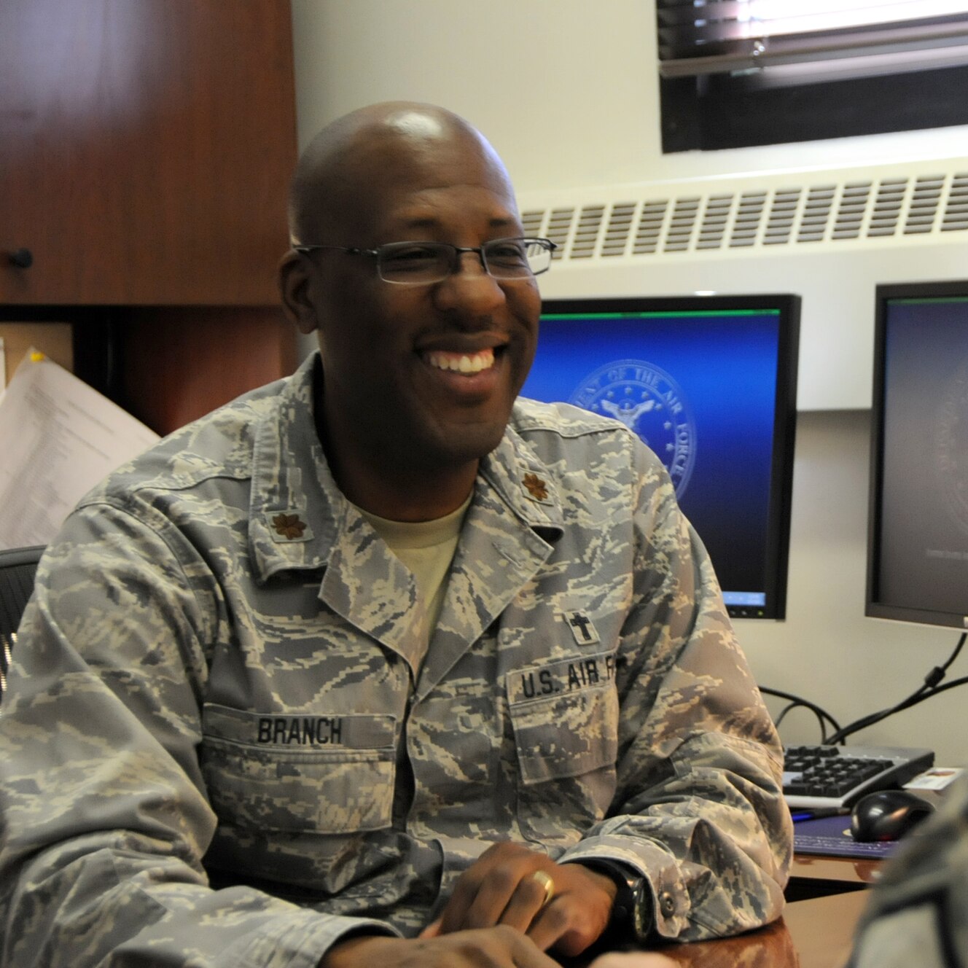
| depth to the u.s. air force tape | 1.95m |
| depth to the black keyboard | 2.29m |
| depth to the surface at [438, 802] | 1.90m |
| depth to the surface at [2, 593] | 1.96m |
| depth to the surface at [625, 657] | 2.00m |
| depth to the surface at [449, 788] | 1.90m |
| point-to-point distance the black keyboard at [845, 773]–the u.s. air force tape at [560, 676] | 0.45m |
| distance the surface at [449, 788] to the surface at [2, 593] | 0.44m |
